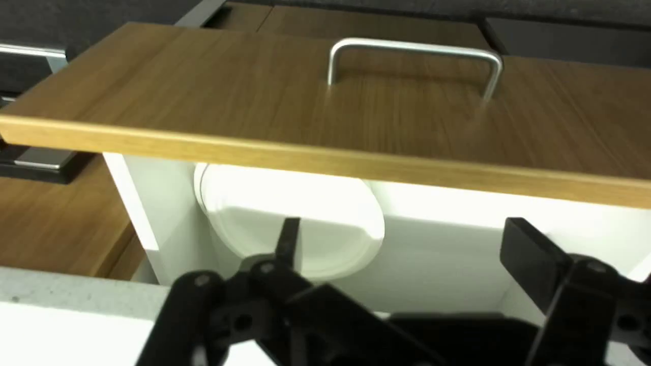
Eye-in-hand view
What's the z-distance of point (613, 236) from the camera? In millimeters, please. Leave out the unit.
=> 273
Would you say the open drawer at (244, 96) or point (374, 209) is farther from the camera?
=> point (374, 209)
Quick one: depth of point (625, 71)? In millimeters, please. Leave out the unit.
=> 285
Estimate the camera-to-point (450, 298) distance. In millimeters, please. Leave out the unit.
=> 451
